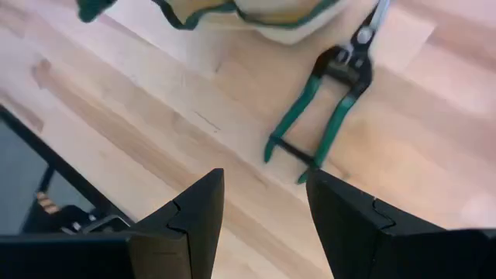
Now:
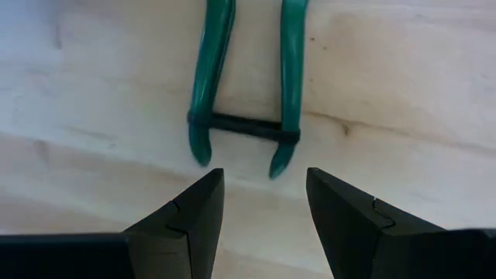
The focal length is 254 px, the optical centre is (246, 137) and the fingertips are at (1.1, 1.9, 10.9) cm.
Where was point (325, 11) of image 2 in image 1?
[356, 116]
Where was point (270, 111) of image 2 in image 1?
[310, 151]
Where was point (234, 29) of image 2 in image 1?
[309, 104]
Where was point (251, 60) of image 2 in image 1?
[311, 121]
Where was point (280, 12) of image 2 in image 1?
[335, 107]
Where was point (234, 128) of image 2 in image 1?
[289, 149]
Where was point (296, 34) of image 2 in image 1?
[338, 120]
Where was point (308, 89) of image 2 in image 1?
[333, 148]
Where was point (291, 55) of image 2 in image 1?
[331, 128]
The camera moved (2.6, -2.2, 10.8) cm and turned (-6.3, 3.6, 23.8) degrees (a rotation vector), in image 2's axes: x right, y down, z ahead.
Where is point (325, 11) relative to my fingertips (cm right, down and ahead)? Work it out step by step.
Same point in image 1: (356, 116)
Lens distortion: small
Without the rotation = (356, 116) rotated by (6.3, -3.6, -23.8) degrees = (317, 49)
Disparity in y = 49 - 11 = 38 px
Pixels from centre = 49 - 137 = -88 px
Depth = (focal length · move down - pixels from centre · move ahead) / disparity = (254 · (-2.2) - (-88) · 10.8) / 38 = (-558.8 - (-950.4)) / 38 = 391.6 / 38 = 10.3 cm
Right of the camera = (x - centre x) · depth / focal length = (325 - 246) · 10.3 / 254 = 3.2 cm
Down from the camera = (y - centre y) · depth / focal length = (11 - 137) · 10.3 / 254 = -5.1 cm
Offset = (right, down, depth) - fingertips = (3.2, -5.1, 10.3) - (1.1, 1.9, 10.9) = (2.1, -7.0, -0.6) cm
If I closed now, would that point be between the fingertips? no
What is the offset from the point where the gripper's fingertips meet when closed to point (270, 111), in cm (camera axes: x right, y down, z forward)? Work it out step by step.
Same point in image 1: (310, 151)
Lens distortion: small
Without the rotation = (310, 151) rotated by (6.3, -3.6, -23.8) degrees = (288, 100)
Disparity in x = 288 - 270 = 18 px
Pixels from centre = 288 - 246 = 42 px
Depth = (focal length · move right - pixels from centre · move ahead) / disparity = (254 · 2.6 - 42 · 10.8) / 18 = (660.4 - 453.6) / 18 = 206.8 / 18 = 11.5 cm
Right of the camera = (x - centre x) · depth / focal length = (270 - 246) · 11.5 / 254 = 1.1 cm
Down from the camera = (y - centre y) · depth / focal length = (111 - 137) · 11.5 / 254 = -1.2 cm
Offset = (right, down, depth) - fingertips = (1.1, -1.2, 11.5) - (1.1, 1.9, 10.9) = (0.0, -3.1, 0.6) cm
If I closed now, would that point be between the fingertips? no
